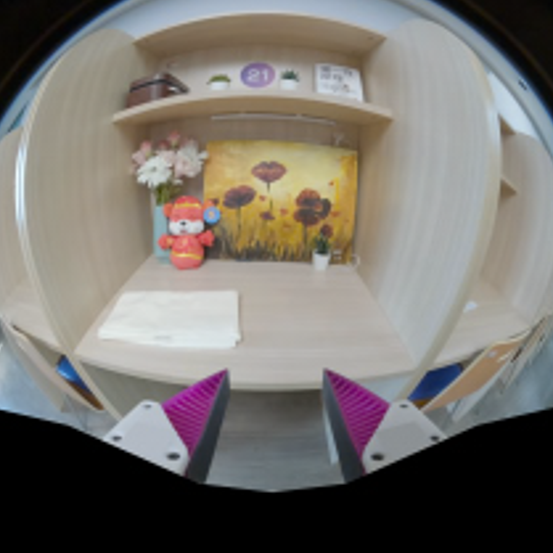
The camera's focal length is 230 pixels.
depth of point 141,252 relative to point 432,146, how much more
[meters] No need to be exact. 0.40 m
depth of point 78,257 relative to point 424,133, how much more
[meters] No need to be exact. 0.06 m
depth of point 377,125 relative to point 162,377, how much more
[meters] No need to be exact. 0.15 m
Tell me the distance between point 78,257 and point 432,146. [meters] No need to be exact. 0.77 m
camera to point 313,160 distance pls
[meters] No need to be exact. 0.65 m
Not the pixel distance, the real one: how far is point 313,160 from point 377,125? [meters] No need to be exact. 0.23 m
